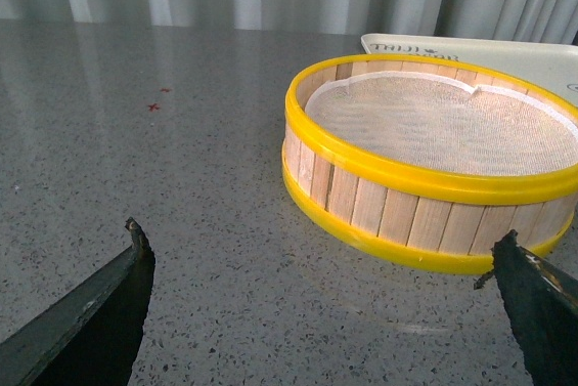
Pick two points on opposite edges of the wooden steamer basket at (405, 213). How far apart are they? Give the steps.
Physical span ≈ 18.0 cm
Opposite edges: (287, 126), (577, 199)
Span in the image = √((577 - 287)² + (199 - 126)²) = 299 px
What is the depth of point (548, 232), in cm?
24.0
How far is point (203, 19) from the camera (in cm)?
72.9
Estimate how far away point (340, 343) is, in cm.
19.5
